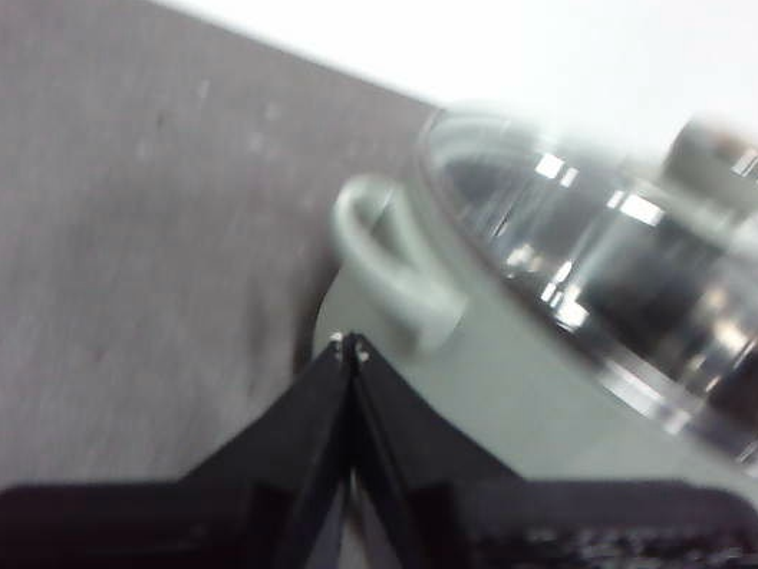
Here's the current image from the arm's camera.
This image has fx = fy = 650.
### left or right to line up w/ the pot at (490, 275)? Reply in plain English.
I'd say right.

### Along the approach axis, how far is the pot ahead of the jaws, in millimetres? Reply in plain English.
That'd be 89 millimetres.

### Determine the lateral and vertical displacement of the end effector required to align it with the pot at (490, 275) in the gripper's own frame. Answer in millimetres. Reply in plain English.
Move 48 millimetres right and 23 millimetres down.

